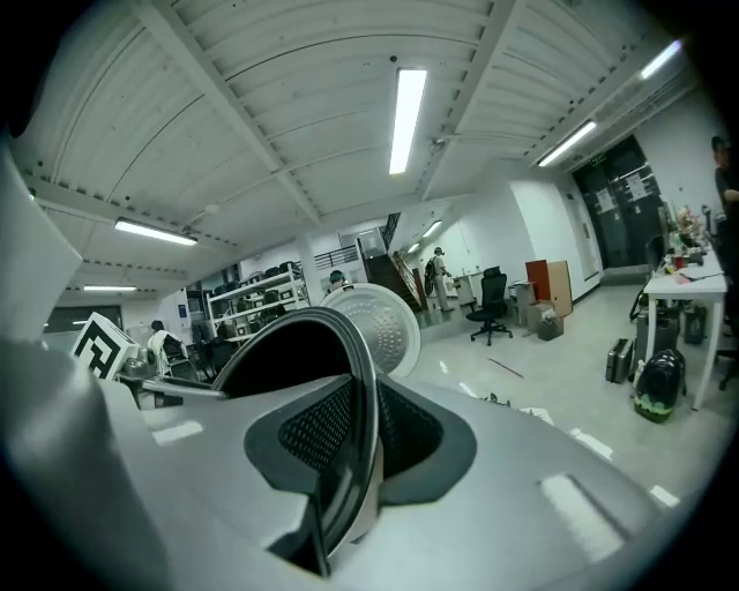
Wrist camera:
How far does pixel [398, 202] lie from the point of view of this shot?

~122.4 in.

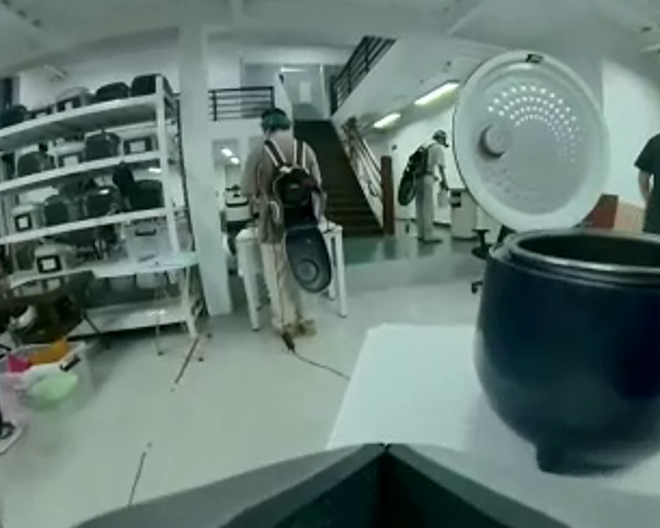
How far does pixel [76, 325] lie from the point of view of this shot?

~85.3 in.

